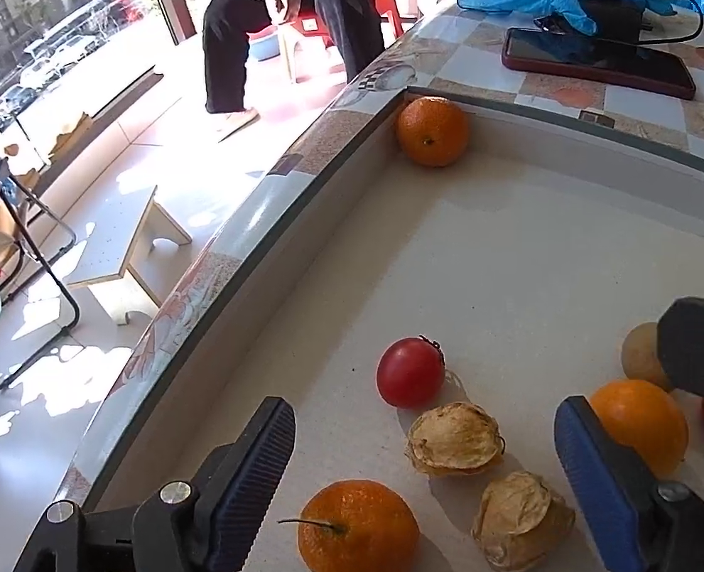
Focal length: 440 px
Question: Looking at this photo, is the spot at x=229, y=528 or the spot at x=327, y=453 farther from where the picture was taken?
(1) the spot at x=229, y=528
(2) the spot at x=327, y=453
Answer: 2

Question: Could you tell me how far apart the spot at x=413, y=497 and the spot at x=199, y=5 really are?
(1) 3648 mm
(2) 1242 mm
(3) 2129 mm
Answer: 3

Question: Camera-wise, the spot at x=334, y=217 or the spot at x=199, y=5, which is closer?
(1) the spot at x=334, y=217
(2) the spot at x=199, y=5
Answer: 1

